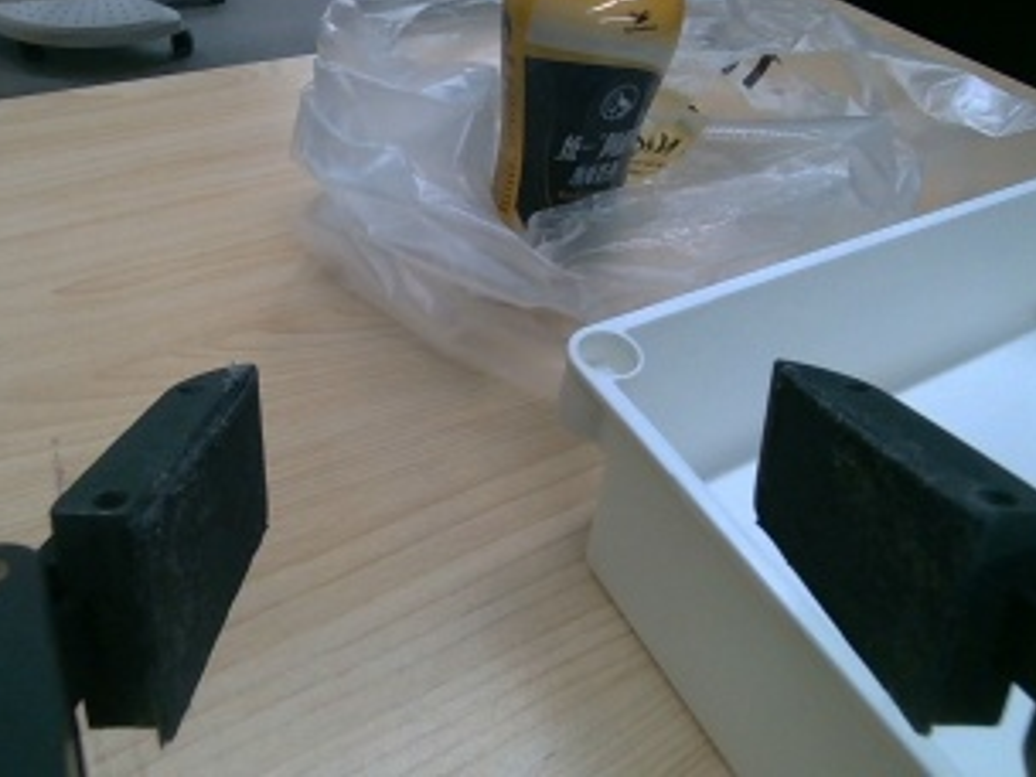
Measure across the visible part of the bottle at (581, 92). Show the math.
Real size ≈ 5.0 cm
Endpoints: (502, 89), (652, 96)
Apparent size = sqrt((652 - 502)^2 + (96 - 89)^2) = 150 px
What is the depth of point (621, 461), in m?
0.185
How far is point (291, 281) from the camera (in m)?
0.320
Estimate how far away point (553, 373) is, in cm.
27.0
